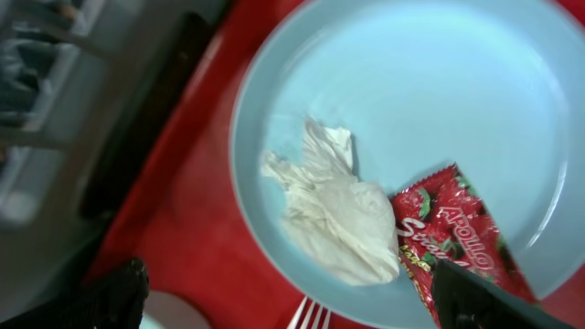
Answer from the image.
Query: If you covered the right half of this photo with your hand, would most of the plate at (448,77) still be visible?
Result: no
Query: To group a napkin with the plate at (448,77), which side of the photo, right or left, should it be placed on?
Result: right
